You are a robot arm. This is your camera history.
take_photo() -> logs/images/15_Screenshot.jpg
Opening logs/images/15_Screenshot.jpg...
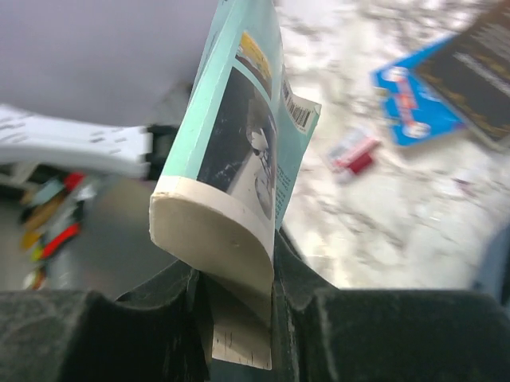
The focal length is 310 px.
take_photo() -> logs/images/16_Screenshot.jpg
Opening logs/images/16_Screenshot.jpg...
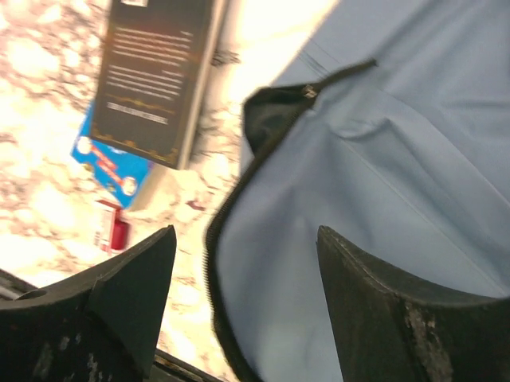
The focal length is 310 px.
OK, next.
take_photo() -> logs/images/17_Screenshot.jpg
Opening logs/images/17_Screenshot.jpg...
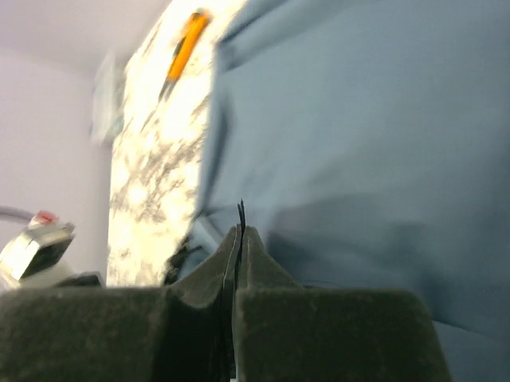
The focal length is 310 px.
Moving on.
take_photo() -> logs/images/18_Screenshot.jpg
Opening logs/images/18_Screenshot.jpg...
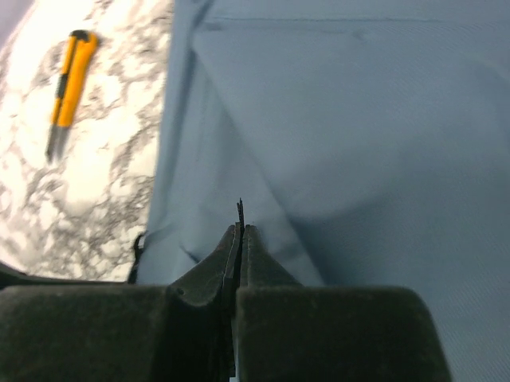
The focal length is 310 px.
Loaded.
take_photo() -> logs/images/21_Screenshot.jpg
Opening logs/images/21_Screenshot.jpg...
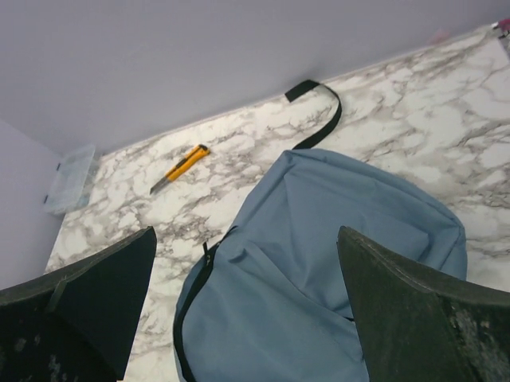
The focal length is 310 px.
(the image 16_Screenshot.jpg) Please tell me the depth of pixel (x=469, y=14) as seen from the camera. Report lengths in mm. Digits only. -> 206
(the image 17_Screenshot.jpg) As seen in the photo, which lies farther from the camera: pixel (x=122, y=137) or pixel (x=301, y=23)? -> pixel (x=122, y=137)
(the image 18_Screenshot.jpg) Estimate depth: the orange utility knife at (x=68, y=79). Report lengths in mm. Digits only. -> 374
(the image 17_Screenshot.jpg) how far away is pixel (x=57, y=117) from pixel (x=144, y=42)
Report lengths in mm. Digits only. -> 314
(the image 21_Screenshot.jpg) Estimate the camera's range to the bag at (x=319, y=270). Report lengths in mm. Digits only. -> 401
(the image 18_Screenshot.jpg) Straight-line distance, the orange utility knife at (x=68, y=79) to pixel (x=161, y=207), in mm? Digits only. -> 269
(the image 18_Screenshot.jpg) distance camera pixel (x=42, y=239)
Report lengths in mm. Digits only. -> 476
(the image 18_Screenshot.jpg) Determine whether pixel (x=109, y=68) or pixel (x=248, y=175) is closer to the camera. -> pixel (x=248, y=175)
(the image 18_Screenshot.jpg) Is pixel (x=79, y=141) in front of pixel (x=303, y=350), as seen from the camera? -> Nope
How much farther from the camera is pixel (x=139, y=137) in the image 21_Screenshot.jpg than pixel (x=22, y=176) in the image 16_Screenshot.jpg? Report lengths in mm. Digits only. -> 420
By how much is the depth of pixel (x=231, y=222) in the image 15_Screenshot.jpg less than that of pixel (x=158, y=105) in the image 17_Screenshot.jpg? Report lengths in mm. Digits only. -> 522
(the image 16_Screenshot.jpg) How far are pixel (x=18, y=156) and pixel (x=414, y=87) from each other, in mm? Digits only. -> 560
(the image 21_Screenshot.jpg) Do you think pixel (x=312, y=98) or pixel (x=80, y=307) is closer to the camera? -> pixel (x=80, y=307)
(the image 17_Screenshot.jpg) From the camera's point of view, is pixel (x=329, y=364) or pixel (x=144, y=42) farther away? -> pixel (x=144, y=42)
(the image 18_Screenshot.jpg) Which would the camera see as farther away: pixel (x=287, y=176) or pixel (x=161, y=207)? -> pixel (x=161, y=207)
